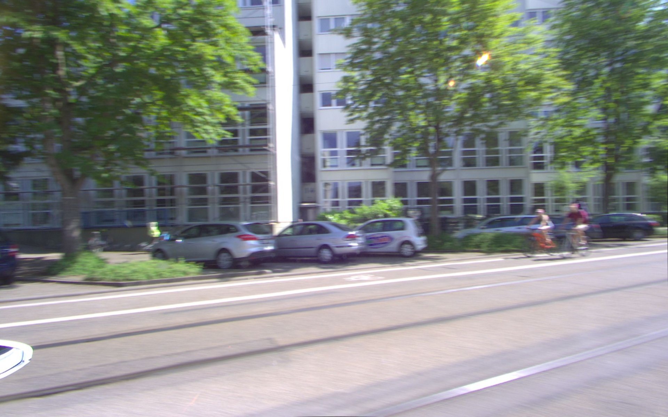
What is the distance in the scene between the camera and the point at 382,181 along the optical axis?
25.9m

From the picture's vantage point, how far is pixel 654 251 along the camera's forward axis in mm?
13237

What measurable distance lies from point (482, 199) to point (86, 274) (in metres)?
26.0

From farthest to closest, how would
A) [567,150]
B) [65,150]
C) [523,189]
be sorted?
[523,189] > [567,150] > [65,150]

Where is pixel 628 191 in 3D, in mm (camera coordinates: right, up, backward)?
(28463, 2145, -33114)

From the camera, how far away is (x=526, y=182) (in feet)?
88.3

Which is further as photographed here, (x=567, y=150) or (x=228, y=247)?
(x=567, y=150)

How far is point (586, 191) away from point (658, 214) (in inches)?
360

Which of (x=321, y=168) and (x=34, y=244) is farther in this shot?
(x=321, y=168)

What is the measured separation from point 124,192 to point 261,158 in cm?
821

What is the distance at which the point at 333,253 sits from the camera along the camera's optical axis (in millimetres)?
11407

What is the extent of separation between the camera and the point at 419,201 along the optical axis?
32321mm

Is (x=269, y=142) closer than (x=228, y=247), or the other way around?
(x=228, y=247)

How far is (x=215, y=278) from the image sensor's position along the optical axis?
8.80 m

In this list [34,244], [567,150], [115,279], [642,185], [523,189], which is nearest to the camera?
[115,279]

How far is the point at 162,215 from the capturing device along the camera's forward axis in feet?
65.2

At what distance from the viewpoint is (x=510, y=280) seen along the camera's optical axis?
767 centimetres

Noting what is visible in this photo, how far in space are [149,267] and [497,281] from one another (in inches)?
335

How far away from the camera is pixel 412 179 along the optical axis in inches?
1077

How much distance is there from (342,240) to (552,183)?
27.4m

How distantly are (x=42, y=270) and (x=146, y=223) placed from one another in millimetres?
8374

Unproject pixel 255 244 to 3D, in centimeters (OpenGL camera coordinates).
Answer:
(-238, -85, -1024)

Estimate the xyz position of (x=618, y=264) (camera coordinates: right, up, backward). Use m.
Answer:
(8.24, -1.38, -9.90)
